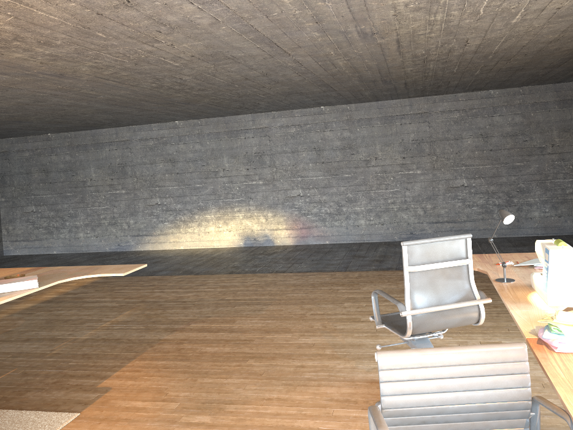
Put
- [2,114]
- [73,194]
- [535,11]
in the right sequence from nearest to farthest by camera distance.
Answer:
[535,11], [2,114], [73,194]

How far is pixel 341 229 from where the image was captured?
1029 centimetres

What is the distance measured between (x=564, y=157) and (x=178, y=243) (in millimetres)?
7353

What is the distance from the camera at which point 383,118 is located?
32.4 ft

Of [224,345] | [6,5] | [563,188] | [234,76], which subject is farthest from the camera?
[563,188]

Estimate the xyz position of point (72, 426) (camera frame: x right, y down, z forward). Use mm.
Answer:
(-1304, 1277, 3394)

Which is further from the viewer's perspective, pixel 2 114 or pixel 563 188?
pixel 563 188

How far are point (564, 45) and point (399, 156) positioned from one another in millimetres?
4427

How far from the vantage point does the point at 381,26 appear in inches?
163

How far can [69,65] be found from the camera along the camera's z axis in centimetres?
473

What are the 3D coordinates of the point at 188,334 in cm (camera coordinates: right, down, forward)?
(-90, 109, 506)

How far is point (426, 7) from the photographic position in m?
3.70

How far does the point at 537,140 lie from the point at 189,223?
22.0 ft

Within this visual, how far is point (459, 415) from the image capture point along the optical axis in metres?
1.81

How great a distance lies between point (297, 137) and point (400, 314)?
7.57 m

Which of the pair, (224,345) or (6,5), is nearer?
(6,5)

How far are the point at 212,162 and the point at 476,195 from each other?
16.5ft

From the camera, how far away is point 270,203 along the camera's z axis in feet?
34.7

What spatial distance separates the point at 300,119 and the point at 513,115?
378cm

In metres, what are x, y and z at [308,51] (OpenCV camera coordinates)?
(0.21, -1.51, 4.93)

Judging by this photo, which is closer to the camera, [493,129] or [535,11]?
[535,11]

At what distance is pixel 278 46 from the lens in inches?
182

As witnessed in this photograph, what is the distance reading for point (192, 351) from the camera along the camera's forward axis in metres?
4.59
